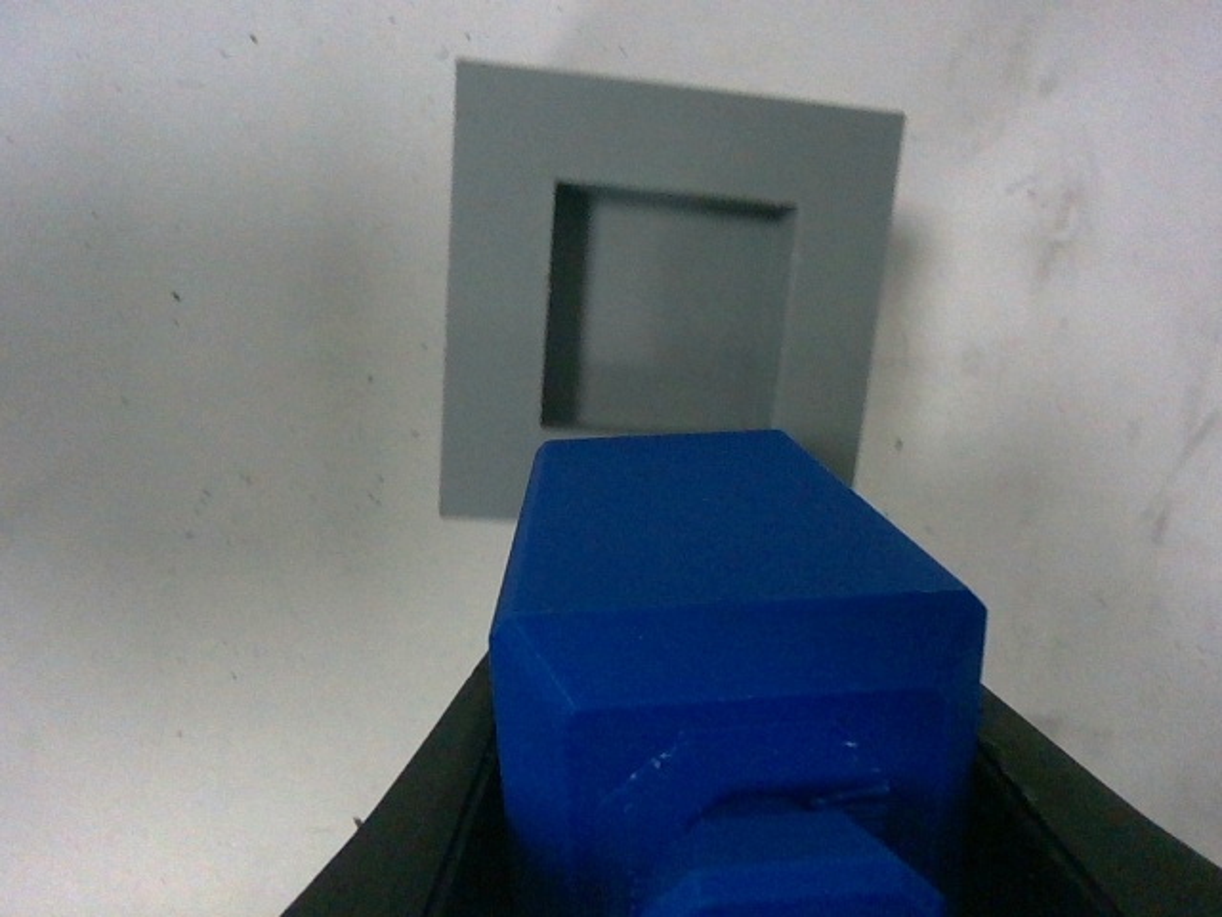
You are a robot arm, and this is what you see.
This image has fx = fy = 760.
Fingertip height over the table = 0.142 m
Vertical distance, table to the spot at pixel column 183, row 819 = 0.000 m
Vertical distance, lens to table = 0.234 m
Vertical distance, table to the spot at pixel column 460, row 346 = 0.073 m
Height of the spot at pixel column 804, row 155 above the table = 0.076 m
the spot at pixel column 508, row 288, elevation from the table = 0.073 m
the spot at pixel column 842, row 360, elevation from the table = 0.074 m
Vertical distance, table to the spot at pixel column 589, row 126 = 0.075 m
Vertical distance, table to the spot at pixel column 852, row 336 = 0.074 m
